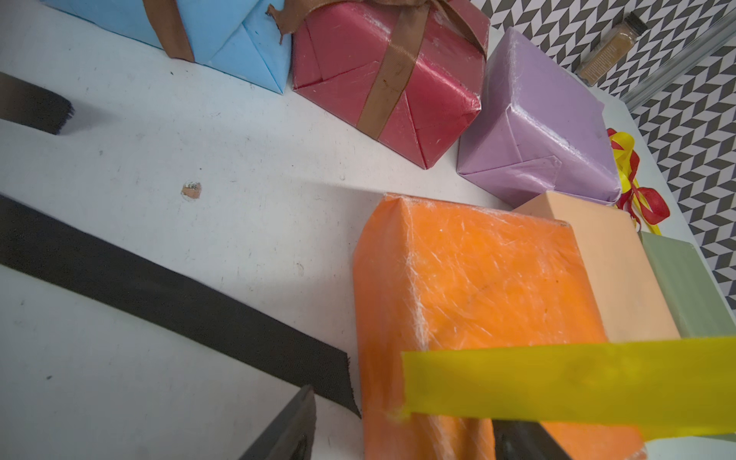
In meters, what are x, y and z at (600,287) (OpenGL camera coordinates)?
(0.167, -0.033, -0.198)

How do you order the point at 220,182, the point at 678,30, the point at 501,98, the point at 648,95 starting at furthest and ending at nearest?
the point at 648,95
the point at 678,30
the point at 501,98
the point at 220,182

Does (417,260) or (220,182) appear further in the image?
(220,182)

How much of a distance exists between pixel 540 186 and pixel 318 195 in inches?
8.10

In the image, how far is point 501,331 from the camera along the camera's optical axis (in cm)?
12.1

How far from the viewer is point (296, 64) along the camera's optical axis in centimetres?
19.3

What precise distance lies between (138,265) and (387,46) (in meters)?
0.19

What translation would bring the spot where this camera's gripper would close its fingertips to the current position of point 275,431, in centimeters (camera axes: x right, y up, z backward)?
(-3.0, 0.2, 2.5)

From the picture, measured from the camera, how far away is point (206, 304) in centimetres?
13.7

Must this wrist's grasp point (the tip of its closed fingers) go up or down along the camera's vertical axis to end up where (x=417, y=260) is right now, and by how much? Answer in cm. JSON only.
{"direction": "up", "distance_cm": 4.2}

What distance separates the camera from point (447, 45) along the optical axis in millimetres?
193

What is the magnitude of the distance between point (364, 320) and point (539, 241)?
0.12 meters

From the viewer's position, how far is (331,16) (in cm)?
16.1

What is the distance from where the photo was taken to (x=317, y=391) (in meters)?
0.15

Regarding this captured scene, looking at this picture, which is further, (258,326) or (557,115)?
(557,115)

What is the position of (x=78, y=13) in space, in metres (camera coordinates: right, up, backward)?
(-0.193, 0.134, -0.164)

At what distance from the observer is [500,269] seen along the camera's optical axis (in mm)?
136

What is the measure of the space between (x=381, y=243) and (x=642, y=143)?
0.77m

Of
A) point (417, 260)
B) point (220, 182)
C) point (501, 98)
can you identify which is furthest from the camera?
point (501, 98)

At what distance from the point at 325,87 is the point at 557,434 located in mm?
243

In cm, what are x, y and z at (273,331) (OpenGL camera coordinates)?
(-6.3, -4.9, -14.7)

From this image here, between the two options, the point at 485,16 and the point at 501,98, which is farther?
the point at 485,16

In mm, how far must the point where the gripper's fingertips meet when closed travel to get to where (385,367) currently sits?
32

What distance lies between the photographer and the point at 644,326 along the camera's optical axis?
20.3 centimetres

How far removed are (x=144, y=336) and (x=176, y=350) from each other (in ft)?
0.05

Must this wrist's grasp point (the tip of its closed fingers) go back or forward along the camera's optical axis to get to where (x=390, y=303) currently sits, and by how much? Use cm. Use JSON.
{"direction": "forward", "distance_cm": 3.1}

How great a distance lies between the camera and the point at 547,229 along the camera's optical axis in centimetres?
16.5
